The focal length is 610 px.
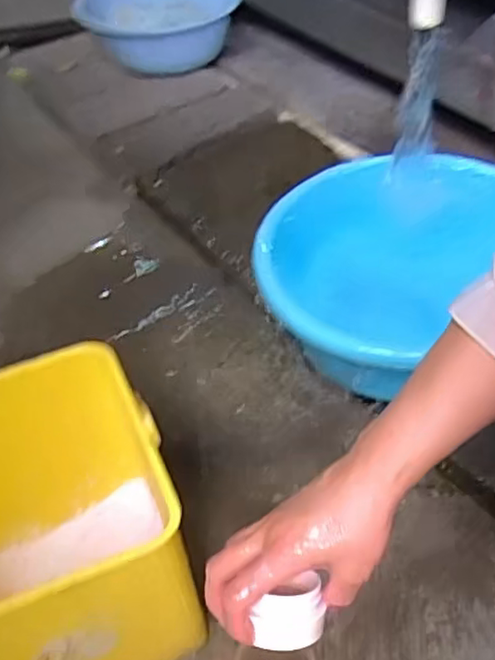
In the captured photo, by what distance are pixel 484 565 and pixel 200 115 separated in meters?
1.007

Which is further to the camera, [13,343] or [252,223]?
[252,223]

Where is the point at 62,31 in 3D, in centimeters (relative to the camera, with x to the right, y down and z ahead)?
(-38.7, -61.8, 153.2)

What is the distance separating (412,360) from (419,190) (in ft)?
0.909

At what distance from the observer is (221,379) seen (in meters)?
0.832

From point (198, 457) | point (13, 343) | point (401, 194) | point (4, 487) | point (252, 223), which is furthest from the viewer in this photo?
point (252, 223)

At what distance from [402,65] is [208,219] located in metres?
0.452

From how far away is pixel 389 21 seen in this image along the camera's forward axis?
1.173 meters

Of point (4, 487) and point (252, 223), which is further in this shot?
point (252, 223)

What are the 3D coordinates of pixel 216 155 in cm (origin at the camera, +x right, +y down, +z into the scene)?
(-4.9, -30.3, 122.7)

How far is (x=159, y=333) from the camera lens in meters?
0.881

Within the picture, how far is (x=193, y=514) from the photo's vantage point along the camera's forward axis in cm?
68.4

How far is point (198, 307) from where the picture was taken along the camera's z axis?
0.921m

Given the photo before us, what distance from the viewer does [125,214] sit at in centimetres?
109.2

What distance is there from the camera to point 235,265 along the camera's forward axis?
97.6cm

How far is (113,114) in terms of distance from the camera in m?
1.443

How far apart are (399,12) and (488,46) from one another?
179 millimetres

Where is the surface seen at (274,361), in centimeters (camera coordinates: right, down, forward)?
(4.0, 4.9, 84.5)

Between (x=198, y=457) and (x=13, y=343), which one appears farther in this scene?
(x=13, y=343)

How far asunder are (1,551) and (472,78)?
1.055m

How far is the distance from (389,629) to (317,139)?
930 millimetres

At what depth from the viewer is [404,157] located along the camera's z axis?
0.821 metres

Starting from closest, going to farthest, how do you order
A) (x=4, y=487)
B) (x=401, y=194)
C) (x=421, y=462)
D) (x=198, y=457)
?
(x=421, y=462)
(x=4, y=487)
(x=198, y=457)
(x=401, y=194)
